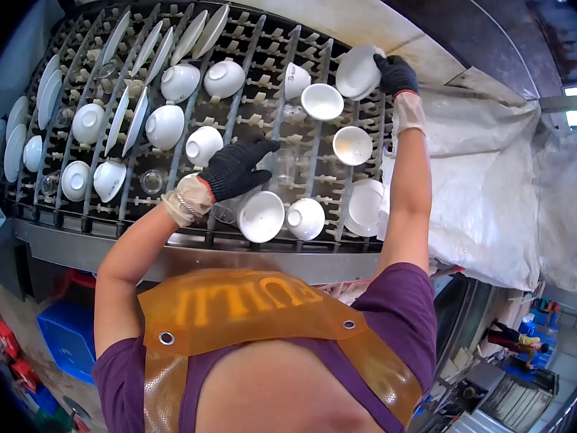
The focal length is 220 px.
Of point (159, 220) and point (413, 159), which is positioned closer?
point (159, 220)

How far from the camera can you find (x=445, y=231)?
1.497 ft

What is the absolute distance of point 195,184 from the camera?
11.46 inches

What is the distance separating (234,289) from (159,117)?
1.123 ft

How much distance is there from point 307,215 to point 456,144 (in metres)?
0.545

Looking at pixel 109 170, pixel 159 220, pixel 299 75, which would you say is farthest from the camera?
pixel 299 75

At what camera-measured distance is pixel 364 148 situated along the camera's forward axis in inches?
19.39

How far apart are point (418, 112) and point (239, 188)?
0.328 meters

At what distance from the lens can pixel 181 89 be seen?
37.0 cm

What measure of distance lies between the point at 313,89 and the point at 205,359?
1.667ft

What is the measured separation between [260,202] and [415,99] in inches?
14.81

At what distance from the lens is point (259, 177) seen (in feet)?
1.200

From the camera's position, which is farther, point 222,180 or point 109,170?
point 109,170

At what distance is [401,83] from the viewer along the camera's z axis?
0.305 m

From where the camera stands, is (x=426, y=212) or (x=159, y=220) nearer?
(x=159, y=220)

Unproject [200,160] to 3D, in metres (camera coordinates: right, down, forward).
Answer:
(-0.172, -0.108, 0.400)

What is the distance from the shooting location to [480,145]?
0.513 m

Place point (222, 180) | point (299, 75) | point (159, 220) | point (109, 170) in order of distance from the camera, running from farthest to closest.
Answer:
point (299, 75) > point (109, 170) > point (222, 180) > point (159, 220)

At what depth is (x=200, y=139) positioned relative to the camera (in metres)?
0.392

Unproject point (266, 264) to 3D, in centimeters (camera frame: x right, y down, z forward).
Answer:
(-4.8, 10.3, 46.7)

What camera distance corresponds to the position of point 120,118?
29.0 cm

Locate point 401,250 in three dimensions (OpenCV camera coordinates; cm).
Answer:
(15.6, 4.7, 27.8)

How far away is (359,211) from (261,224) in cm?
25.7
